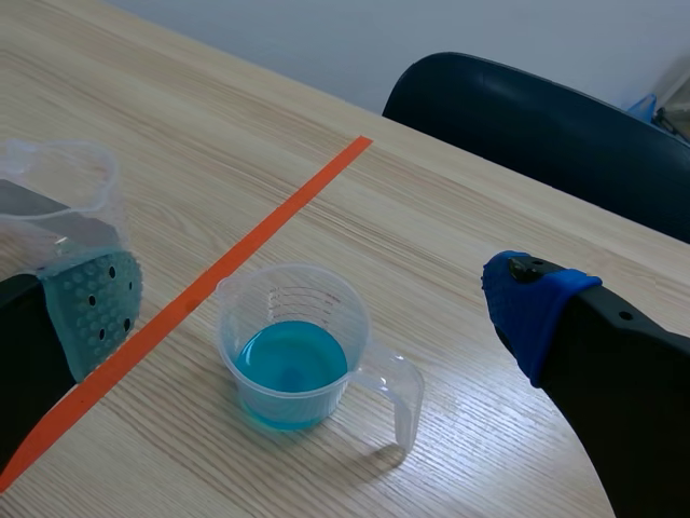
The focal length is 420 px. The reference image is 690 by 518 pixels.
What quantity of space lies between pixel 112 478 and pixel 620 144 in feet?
2.026

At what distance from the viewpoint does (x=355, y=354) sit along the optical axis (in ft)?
0.943

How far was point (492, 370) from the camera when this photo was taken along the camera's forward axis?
1.155 ft

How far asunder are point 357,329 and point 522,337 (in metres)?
0.191

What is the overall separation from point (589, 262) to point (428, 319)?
21.1cm

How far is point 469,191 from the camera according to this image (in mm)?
507

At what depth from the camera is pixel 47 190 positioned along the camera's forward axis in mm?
351

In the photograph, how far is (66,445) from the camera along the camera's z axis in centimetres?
27.1

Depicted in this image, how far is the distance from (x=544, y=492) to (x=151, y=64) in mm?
691

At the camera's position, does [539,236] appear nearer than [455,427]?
No

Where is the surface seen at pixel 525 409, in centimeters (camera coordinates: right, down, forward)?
(13.8, 12.1, 33.2)

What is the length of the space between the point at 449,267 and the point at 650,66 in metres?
1.758

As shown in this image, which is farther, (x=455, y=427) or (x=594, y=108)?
(x=594, y=108)

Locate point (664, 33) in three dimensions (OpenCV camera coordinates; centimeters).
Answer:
(113.4, -80.5, 150.6)

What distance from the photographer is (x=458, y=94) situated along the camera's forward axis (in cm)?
57.9

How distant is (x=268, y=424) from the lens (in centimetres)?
29.0

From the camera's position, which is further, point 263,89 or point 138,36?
point 138,36

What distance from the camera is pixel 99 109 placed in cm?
51.6

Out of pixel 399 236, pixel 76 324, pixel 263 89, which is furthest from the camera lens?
pixel 263 89

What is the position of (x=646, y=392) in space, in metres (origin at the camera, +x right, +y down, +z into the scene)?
(0.048, 0.022, 0.067)

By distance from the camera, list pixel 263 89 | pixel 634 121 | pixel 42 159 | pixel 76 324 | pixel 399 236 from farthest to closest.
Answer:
pixel 263 89 → pixel 634 121 → pixel 399 236 → pixel 42 159 → pixel 76 324

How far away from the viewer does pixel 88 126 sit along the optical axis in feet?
1.615

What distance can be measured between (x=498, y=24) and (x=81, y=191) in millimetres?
1174
